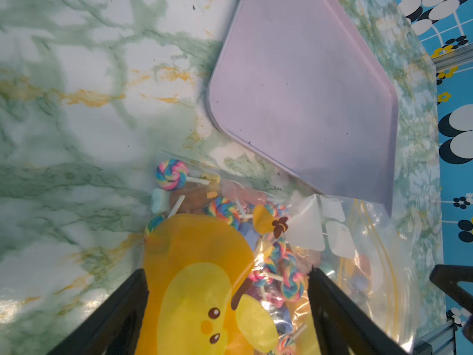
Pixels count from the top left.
(1) In the image, to point at the candies located at (170, 173), up or down for the end effector?
A: down B: up
Solution: B
(2) How far left/right, up/down and in/out from the fingertips is the empty lilac tray located at (299, 92)?
A: right 9.9 centimeters, up 5.2 centimeters and forward 21.2 centimeters B: right 9.9 centimeters, down 5.2 centimeters and forward 21.2 centimeters C: left 9.9 centimeters, up 5.2 centimeters and forward 21.2 centimeters D: left 9.9 centimeters, down 5.2 centimeters and forward 21.2 centimeters
Solution: A
(3) Does the end effector need a leftward or rightward shift to align with the candies located at (170, 173)?
A: right B: left
Solution: B
